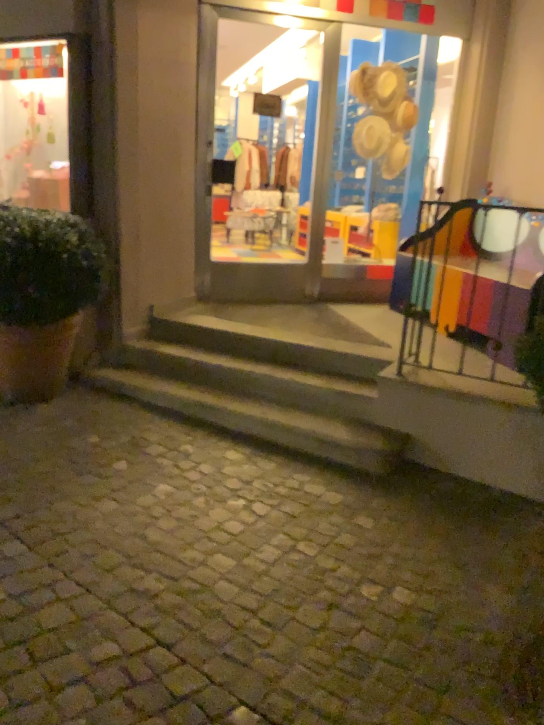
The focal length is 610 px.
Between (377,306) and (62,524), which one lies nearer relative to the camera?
(62,524)

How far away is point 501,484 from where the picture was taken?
9.39 ft

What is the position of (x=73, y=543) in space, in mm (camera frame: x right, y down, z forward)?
(-712, 683, 2191)

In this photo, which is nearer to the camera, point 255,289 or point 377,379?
point 377,379

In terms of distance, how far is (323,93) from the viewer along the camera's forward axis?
15.2 feet

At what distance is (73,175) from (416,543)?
9.16 feet

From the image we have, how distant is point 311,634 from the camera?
1871 mm

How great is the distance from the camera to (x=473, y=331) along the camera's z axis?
3.35 m

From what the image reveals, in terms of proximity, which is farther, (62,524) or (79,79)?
(79,79)

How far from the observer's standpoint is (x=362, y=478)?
9.38 ft

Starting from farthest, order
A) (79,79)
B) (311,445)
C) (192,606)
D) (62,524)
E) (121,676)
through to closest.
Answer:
(79,79)
(311,445)
(62,524)
(192,606)
(121,676)

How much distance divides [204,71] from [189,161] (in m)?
0.68

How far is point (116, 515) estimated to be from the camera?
94.1 inches

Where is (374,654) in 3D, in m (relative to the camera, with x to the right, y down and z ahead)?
(0.31, 0.90, 1.81)

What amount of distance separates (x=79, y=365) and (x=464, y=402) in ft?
7.43

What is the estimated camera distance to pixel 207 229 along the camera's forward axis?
4.66 meters

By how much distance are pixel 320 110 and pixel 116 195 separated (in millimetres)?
1903

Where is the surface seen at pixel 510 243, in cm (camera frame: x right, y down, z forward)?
(160, -75, 407)

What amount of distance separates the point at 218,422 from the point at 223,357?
1.91 feet

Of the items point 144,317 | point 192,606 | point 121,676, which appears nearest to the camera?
point 121,676

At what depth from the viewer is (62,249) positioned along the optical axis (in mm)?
3059

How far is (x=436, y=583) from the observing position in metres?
2.16

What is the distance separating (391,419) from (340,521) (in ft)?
2.55
